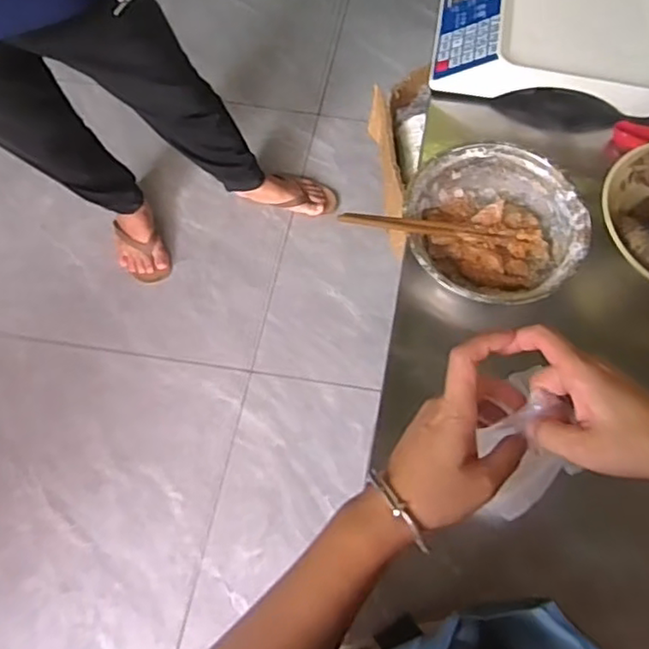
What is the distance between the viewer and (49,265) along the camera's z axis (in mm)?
1632

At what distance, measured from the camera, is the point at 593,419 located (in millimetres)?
379

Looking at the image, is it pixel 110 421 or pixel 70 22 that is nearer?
pixel 70 22

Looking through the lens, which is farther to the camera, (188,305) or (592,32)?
(188,305)

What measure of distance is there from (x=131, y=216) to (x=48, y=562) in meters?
0.738

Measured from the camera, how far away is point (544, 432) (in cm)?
39.9

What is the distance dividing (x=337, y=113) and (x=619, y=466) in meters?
1.532

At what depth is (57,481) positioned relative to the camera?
1423 millimetres

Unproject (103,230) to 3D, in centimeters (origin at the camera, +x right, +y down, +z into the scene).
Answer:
(-54.0, -25.5, 163.6)

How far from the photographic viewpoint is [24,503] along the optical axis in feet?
4.663

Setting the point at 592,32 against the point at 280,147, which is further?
the point at 280,147

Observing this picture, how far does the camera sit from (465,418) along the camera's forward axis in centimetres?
41.1

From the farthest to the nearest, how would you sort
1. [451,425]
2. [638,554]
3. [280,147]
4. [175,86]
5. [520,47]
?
1. [280,147]
2. [175,86]
3. [520,47]
4. [638,554]
5. [451,425]

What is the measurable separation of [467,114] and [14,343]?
48.46 inches

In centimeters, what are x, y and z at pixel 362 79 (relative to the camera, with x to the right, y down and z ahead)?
(11.6, -73.2, 176.4)

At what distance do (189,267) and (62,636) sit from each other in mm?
765

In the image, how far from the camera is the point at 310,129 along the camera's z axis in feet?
5.562

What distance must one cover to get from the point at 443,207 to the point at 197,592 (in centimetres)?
99.0

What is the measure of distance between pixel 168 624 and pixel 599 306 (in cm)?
109.3

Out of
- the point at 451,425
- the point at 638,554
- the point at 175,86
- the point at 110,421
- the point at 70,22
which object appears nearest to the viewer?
the point at 451,425

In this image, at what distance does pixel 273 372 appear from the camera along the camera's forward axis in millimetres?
1536

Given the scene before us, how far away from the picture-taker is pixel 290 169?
1.654 m

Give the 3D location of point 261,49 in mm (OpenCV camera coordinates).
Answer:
(-183, -835, 1812)
